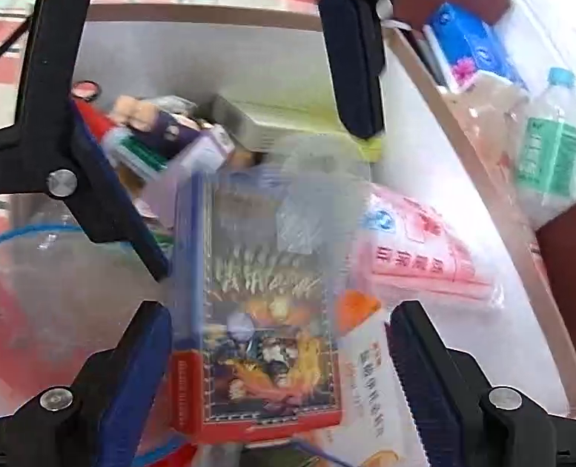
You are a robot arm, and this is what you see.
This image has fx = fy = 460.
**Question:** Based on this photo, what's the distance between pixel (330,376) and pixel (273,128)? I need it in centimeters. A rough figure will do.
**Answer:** about 18 centimeters

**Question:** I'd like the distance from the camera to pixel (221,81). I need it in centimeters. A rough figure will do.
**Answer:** about 31 centimeters

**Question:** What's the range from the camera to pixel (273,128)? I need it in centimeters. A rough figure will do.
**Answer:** about 29 centimeters

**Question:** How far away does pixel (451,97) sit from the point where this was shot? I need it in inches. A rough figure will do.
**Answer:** about 19 inches

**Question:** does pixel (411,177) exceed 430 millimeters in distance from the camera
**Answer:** nope

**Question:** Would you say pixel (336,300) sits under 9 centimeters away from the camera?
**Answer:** nope

